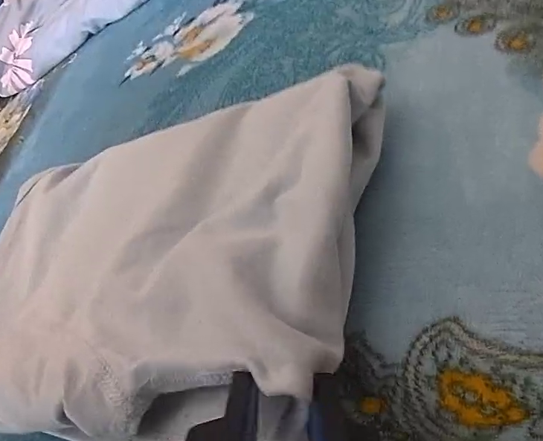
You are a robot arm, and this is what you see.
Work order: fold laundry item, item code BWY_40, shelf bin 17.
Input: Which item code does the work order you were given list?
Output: Item code BWY_40
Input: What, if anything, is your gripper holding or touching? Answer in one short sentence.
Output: Its fingers are at the near edge of the pale grey cloth item.
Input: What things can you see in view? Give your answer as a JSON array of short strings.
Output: ["folded pale grey cloth item", "teal floral blanket", "light-blue fabric with a pink bow", "dark gripper fingers"]
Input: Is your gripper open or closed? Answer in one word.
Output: Open
Input: Which is closer to the camera if you compare the spot at pixel 330,216 and the spot at pixel 466,60?
Output: spot at pixel 330,216
